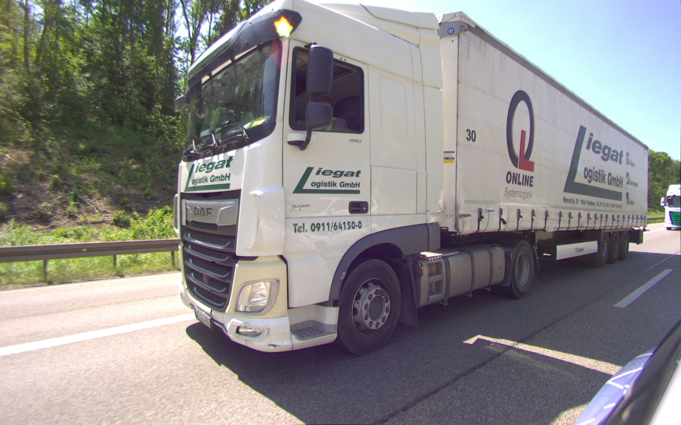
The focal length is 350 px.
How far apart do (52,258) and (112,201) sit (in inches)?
526

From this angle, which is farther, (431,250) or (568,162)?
(568,162)

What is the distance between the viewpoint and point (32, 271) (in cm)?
790

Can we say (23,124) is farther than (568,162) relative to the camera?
Yes

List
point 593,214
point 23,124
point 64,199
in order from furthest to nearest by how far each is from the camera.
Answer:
point 23,124 → point 64,199 → point 593,214

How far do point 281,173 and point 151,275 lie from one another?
21.4ft

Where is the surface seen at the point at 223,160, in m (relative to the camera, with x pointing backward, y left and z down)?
(-4.07, 1.30, -0.53)

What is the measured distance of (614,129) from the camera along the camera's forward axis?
31.8 feet

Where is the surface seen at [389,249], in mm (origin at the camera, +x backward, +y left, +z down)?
(-4392, -672, 493)

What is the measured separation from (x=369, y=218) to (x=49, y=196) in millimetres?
20678

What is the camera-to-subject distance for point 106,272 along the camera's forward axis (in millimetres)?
8377

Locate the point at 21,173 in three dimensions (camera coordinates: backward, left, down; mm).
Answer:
(-18884, 16870, -1828)

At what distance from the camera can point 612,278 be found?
7869 mm

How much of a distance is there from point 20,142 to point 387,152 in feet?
92.8

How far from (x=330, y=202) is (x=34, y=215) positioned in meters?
18.5

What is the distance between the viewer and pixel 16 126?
22775mm

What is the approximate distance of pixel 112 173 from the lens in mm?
22450

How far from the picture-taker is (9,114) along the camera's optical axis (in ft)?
87.5

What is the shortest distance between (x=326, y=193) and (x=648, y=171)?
15.0 m

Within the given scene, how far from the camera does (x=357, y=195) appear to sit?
3500mm

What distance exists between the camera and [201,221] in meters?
4.54

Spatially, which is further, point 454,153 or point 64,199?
point 64,199

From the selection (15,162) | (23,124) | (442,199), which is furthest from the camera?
(23,124)
